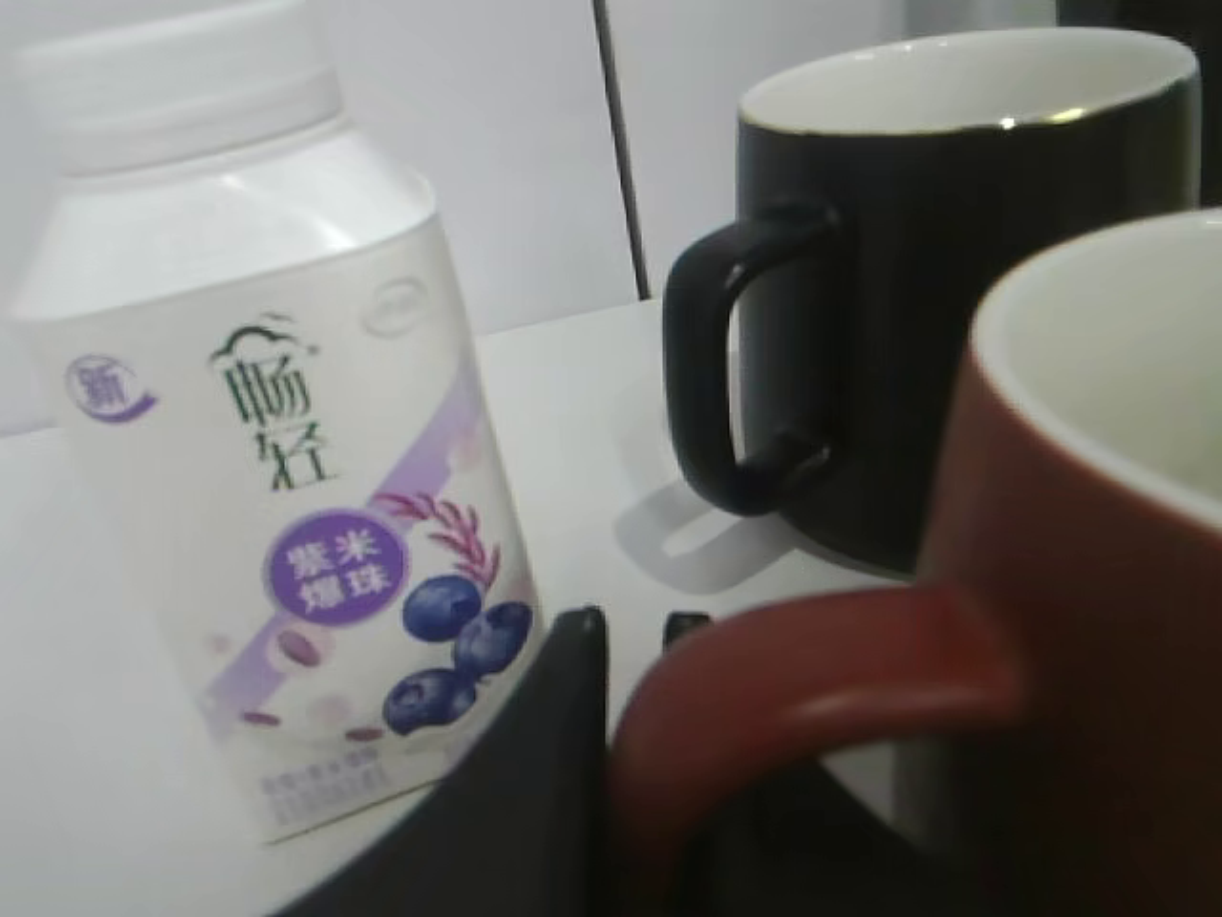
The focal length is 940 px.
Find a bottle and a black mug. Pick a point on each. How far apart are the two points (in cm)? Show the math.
Bottle: at (239, 314), depth ≈ 11.6 cm
Black mug: at (909, 170), depth ≈ 15.1 cm
Offset in the image plane ≈ 9.7 cm
Depth offset = 15.1 - 11.6 = 3.5 cm
Total distance = sqrt(offset in the image plane^2 + depth offset^2) = sqrt(9.7^2 + 3.5^2) = 10.3 cm
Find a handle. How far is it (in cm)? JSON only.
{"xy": [711, 276], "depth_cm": 15.3}
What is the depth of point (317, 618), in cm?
13.6
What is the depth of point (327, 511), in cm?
13.0
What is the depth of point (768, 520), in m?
0.208
